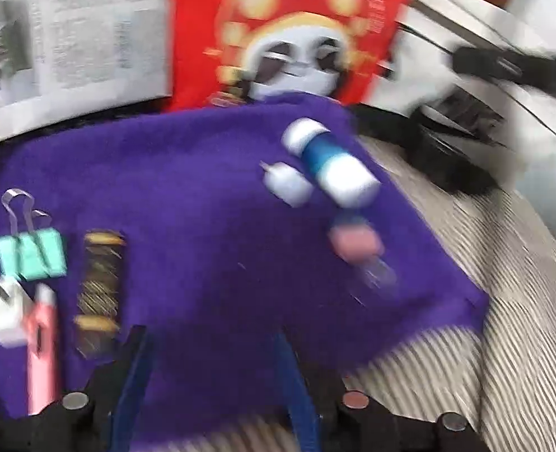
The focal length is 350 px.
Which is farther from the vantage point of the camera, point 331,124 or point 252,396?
point 331,124

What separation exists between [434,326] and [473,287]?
0.048 meters

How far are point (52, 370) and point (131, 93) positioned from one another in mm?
188

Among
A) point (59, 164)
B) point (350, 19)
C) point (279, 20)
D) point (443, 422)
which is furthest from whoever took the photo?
point (350, 19)

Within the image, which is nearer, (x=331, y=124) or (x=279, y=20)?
(x=279, y=20)

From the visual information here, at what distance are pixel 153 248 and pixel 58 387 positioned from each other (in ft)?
0.335

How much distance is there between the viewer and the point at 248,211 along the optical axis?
24.1 centimetres

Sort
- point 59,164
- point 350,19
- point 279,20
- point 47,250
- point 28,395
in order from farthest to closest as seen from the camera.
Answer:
point 350,19, point 279,20, point 59,164, point 47,250, point 28,395

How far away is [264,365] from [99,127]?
193 mm

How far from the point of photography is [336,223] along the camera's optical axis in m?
0.237

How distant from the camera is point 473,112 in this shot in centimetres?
32.8

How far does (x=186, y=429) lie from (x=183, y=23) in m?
0.254

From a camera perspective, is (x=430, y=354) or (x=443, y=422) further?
(x=430, y=354)

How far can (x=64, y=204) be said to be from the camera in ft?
0.666

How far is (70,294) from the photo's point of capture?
0.168 meters

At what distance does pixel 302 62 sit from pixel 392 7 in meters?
0.115

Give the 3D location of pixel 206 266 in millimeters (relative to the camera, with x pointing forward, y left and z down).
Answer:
(205, 43, 25)

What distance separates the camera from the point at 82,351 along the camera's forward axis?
14.4 centimetres

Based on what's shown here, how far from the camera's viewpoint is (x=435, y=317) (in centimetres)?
18.8

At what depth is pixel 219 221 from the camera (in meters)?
0.229

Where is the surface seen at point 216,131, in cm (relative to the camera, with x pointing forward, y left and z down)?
(26.1, 4.6, -7.5)

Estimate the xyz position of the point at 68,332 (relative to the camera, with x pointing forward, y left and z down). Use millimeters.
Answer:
(154, 112, 58)

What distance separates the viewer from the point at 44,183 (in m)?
0.200
